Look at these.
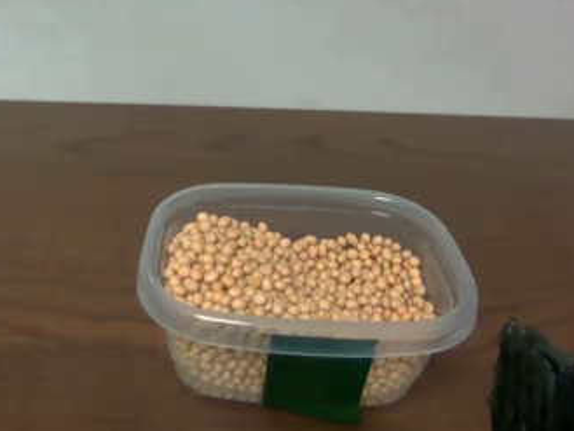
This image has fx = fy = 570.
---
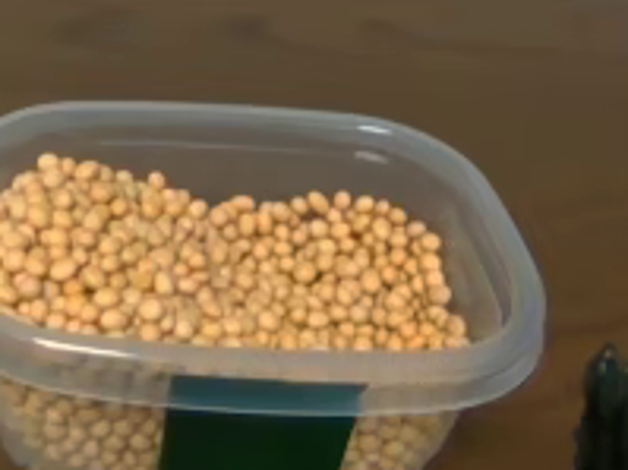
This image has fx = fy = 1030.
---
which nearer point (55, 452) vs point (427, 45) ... point (55, 452)
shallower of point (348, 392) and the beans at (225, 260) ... point (348, 392)
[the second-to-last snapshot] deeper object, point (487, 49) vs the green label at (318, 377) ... point (487, 49)
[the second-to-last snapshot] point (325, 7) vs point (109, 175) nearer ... point (109, 175)
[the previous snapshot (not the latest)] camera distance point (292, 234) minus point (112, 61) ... -228 millimeters
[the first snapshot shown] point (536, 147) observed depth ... 603 millimeters
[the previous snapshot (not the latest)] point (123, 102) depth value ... 599 millimeters
